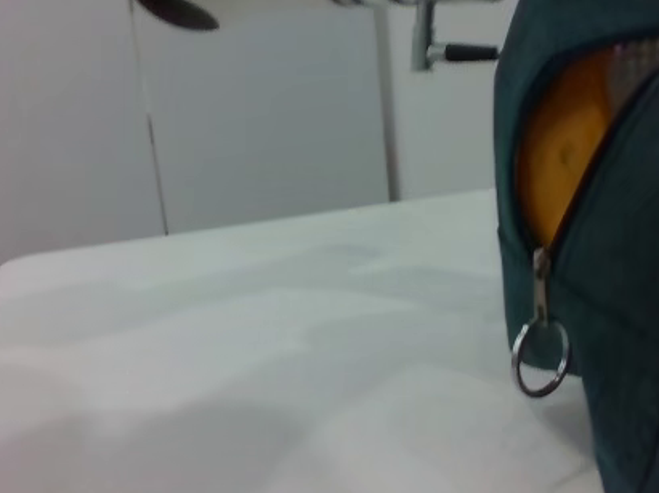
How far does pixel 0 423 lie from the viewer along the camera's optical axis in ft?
1.438

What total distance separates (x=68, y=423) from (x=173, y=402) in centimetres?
4.7

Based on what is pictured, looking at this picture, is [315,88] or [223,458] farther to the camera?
[315,88]

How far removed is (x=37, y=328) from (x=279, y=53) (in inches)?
36.10

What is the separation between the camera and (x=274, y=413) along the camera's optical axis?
43.2 cm

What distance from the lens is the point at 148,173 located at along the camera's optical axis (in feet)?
4.713

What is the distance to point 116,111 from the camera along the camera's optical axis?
4.593 feet

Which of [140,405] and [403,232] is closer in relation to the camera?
[140,405]

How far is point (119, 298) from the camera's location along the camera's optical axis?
23.94 inches

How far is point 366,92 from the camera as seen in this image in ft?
4.730

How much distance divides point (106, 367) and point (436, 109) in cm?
87.3

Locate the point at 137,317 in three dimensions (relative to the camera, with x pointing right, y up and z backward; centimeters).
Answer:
(-11.2, -4.2, -56.9)

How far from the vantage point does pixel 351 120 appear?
57.29 inches

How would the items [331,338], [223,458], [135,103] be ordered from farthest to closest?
[135,103] → [331,338] → [223,458]

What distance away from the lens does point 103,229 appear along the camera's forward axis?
1.447 metres

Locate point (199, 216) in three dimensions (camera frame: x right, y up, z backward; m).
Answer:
(-0.196, 0.045, -1.470)

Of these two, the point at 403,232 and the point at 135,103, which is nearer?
the point at 403,232

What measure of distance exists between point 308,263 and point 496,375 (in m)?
0.229

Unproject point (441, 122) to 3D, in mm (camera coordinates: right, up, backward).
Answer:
(149, 165, -1284)

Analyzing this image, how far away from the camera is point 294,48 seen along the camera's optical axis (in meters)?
1.410

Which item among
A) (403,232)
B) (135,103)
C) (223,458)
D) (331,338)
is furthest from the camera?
(135,103)

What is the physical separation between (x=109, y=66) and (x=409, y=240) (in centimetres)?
80.1

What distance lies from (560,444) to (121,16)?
1.117 metres
